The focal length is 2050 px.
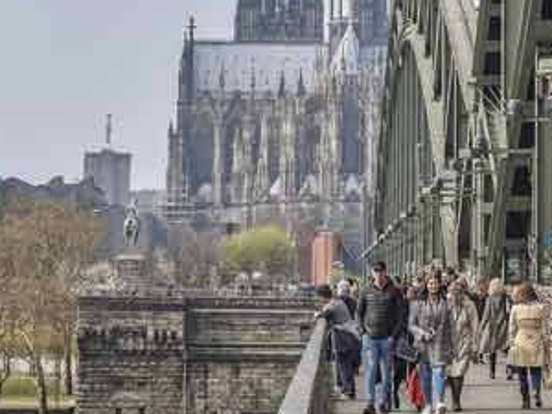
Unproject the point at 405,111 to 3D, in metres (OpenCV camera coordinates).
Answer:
(4.37, -3.22, 68.94)

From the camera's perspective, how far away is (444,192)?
48732 millimetres

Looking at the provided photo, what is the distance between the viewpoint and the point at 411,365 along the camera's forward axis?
73.0 feet

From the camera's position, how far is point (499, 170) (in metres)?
37.4

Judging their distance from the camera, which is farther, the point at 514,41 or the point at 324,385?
the point at 514,41

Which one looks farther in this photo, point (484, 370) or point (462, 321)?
point (484, 370)

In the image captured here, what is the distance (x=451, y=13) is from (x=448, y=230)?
27.8 ft

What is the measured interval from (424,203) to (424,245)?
9.16 ft

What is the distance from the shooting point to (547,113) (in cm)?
2559

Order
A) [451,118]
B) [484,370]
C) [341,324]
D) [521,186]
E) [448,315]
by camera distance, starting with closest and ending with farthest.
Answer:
1. [448,315]
2. [341,324]
3. [484,370]
4. [521,186]
5. [451,118]

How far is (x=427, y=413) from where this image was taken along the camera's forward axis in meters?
20.8

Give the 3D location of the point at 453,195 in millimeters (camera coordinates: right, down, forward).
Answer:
(4110, -254, 47417)

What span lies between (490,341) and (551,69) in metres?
6.19

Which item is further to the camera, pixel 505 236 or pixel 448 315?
pixel 505 236

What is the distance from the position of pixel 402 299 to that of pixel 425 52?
33.0 meters

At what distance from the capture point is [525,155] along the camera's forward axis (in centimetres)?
3587

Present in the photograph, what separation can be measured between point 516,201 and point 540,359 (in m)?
18.3

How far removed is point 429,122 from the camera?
52125mm

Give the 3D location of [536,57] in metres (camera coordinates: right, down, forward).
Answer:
(3.91, -2.24, 30.64)

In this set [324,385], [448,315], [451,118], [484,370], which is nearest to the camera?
[324,385]

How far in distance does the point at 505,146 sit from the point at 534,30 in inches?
297

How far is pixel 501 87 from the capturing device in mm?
38063

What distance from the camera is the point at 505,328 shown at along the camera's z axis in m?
34.4
